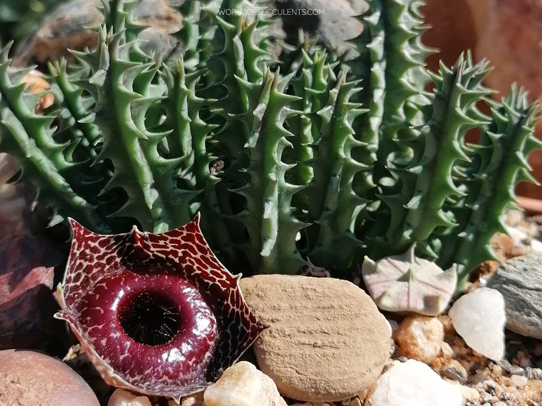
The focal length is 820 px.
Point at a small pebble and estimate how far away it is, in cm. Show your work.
Position in the image: (420, 338)
Opposite edges: (394, 334), (442, 341)
Apparent span = √((442 − 394)² + (341 − 334)²) = 49 px
True span ≈ 1.1 cm
Depth = focal length × true span ÷ apparent span = 820 × 1.1 ÷ 49 = 18.4 cm
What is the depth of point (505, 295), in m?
0.195
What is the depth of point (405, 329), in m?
0.185
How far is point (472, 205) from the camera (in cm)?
18.8
